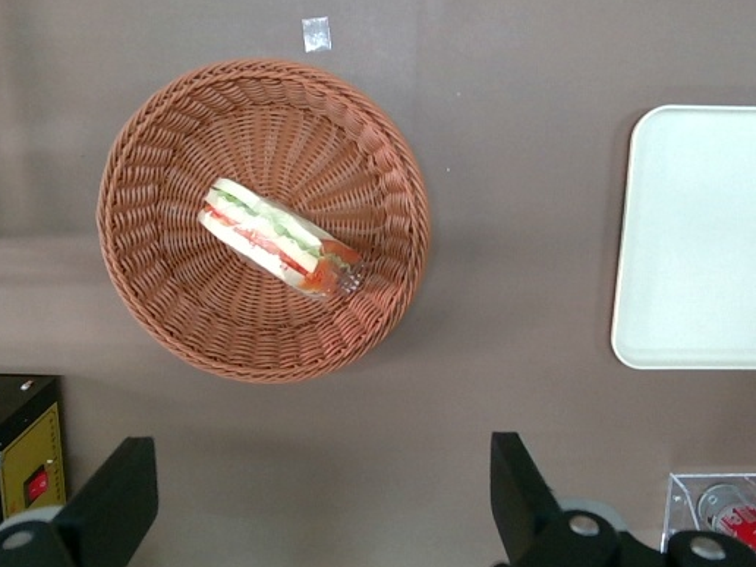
Quick check: is the end effector to the left of the sandwich? (Y/N) N
Name the horizontal direction in the image that the basket located at (154, 299) should be moved to align with the gripper. right
